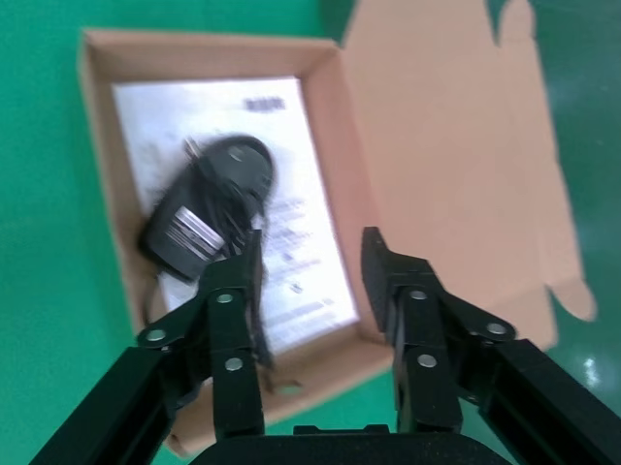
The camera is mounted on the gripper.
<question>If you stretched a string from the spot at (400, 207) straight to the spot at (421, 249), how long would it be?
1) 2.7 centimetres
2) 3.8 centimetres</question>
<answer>2</answer>
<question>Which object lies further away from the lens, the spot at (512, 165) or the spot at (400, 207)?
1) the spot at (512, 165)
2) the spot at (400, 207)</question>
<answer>1</answer>
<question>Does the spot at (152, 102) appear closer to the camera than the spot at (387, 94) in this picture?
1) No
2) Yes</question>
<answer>2</answer>
